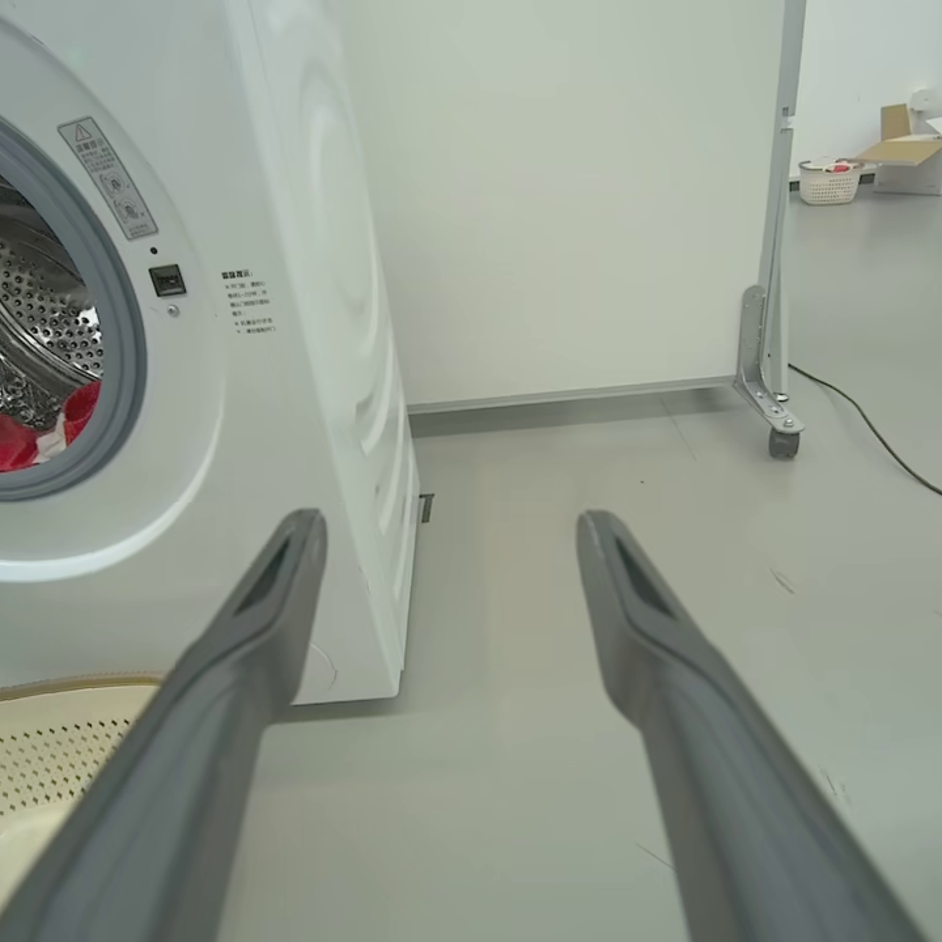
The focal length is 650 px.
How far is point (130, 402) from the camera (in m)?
0.468
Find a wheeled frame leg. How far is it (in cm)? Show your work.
Pixel: (755, 302)
Opposite edges: (742, 305), (783, 459)
Span in pixels = sqrt((783 - 742)**2 + (459 - 305)**2) = 159 px
True span ~ 24.1 cm
Depth = focal length * true span / span in pixels = 650 * 24.1 / 159 = 98.5 cm
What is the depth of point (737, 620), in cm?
67.9
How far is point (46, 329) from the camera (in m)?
0.613
